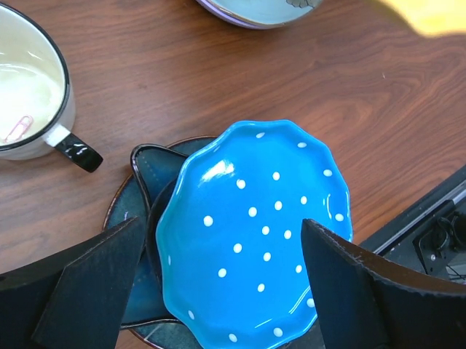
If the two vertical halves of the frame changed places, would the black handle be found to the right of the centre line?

Yes.

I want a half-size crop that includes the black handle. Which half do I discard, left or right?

Right.

